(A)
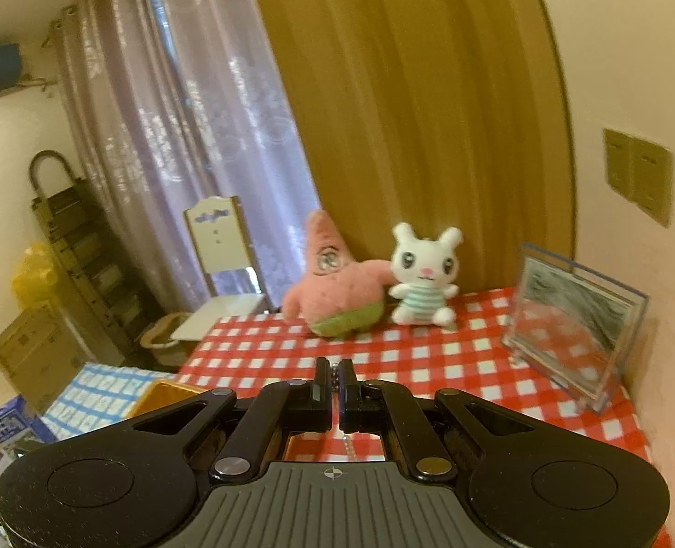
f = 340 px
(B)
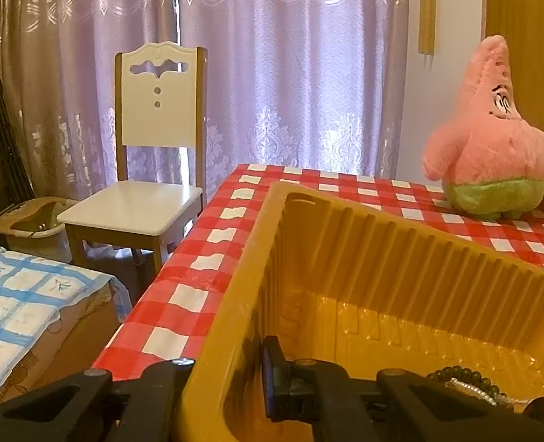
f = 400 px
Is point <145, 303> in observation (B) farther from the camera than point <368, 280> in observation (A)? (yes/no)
no
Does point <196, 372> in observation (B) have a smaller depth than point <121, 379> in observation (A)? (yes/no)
yes
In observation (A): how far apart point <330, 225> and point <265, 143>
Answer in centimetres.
105.0
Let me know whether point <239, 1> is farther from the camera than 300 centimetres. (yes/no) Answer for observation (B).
no
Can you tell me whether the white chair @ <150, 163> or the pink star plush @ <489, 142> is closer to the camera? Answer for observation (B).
pink star plush
